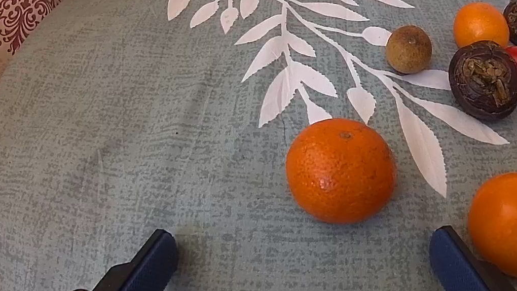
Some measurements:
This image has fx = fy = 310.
need width of the large orange @ x=340, y=168
Measure in m. Format: JSON Answer: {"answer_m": 0.04}
hey which is further back, the smooth orange @ x=478, y=22 or the large orange @ x=340, y=168
Format: JSON Answer: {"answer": "smooth orange"}
